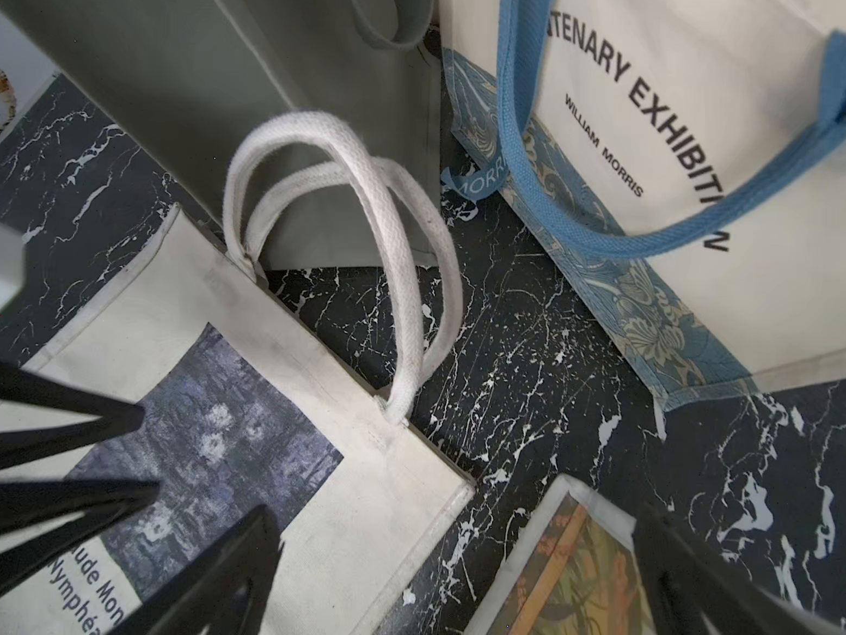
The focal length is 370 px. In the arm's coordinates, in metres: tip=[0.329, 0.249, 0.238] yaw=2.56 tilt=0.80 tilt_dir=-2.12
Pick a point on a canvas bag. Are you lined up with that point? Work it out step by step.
Canvas bag: at (839, 284)
Spot straight below the gripper: (468, 472)
Offset right in the picture ≈ 0.167 m
Offset up in the picture ≈ 0.083 m
Picture right, in the arm's axes = (cos(yaw), sin(yaw)) = (cos(2.56), sin(2.56)) = (-0.836, 0.549)
Picture up, in the arm's axes = (-sin(yaw), cos(yaw)) = (-0.549, -0.836)
Move = offset right · picture right + offset up · picture up = 0.167 · (-0.836, 0.549) + 0.083 · (-0.549, -0.836) = (-0.185, 0.022) m
Goal = tip + move = (0.329, 0.249) + (-0.185, 0.022) = (0.144, 0.271) m
Distance to move = √((-0.185)² + 0.022²) = 0.186 m
Lined up (within 0.02 m)? 0.186 ≥ 0.02, so no
